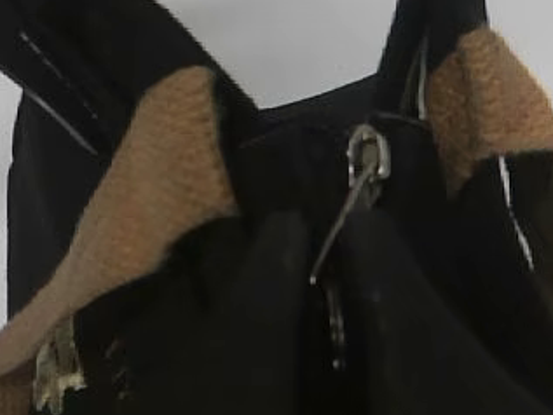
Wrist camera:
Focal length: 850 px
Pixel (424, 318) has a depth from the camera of 9.1 centimetres.
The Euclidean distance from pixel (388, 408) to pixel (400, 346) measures 1.0 centimetres.
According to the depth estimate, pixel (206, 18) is 35.6 centimetres from the camera.
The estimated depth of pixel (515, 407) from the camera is 7.6 centimetres.
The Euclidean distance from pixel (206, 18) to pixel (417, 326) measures 28.6 centimetres.
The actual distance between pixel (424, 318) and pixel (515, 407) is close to 1.7 centimetres.
